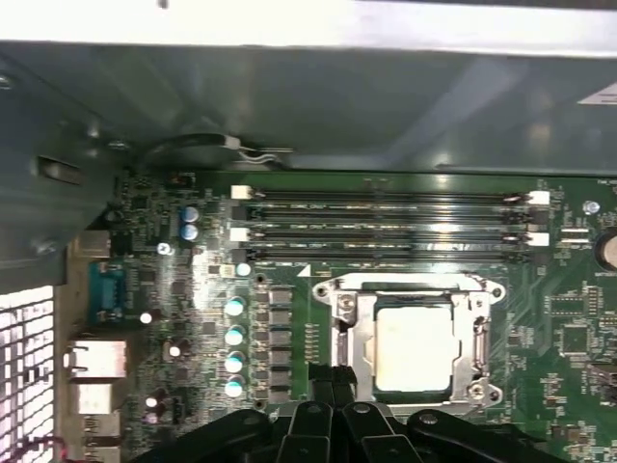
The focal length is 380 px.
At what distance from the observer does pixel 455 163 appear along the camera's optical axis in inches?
7.38

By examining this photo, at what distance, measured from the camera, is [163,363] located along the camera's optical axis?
0.660 feet

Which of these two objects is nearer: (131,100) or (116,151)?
(131,100)

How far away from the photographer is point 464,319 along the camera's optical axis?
19.9 cm

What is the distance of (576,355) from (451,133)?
0.159m

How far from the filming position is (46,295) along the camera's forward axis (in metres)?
0.158

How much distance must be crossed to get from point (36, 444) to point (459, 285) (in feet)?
0.672

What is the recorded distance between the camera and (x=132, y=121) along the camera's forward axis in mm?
127

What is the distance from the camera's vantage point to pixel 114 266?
0.197 m

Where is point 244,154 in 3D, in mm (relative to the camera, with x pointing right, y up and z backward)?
(-29, 37, -175)

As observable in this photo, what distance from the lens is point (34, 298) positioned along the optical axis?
0.151 metres

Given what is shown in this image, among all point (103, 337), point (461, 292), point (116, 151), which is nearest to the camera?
point (116, 151)

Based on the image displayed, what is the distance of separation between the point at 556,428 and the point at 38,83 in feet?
0.908

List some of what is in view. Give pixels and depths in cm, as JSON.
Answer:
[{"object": "cpu", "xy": [415, 347], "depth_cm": 19.7}]

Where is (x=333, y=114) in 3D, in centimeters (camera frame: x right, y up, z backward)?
(0.8, 4.0, -12.4)

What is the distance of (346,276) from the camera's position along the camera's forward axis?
0.665ft

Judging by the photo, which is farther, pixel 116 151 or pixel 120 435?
pixel 120 435

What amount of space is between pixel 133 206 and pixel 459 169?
17.2 cm
